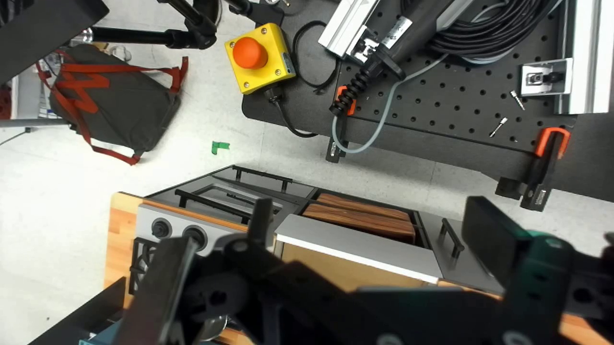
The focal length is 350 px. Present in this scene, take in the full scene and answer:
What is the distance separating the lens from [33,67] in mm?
1257

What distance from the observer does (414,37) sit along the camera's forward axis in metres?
0.435

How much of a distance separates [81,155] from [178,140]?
498 millimetres

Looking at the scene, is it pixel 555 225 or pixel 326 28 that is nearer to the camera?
pixel 326 28

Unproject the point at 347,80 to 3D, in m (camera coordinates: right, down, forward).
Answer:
(0.057, -0.134, 0.505)

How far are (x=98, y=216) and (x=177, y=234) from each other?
1.058 meters

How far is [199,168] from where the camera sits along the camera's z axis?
56.27 inches

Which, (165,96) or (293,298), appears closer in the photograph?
(293,298)

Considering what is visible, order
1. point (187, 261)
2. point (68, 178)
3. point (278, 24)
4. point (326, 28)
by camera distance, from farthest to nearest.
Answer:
point (68, 178)
point (278, 24)
point (326, 28)
point (187, 261)

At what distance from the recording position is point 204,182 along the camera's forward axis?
1.110 metres

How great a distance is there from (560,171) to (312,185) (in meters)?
0.914

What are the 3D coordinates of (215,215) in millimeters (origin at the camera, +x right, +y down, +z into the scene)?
(-214, 97, 816)

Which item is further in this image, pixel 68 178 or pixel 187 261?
pixel 68 178

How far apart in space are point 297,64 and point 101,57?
1089 millimetres

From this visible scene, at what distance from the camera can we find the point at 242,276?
104 millimetres

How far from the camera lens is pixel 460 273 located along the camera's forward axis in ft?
2.455

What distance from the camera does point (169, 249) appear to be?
111mm

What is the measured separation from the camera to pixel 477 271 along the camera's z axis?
2.560 feet

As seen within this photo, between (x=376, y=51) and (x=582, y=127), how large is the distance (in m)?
0.284

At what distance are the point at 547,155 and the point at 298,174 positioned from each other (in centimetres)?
95.0

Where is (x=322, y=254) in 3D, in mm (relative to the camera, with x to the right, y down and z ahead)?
(33, 185, 807)

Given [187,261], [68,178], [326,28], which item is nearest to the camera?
[187,261]

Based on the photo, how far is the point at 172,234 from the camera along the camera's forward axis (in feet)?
2.557
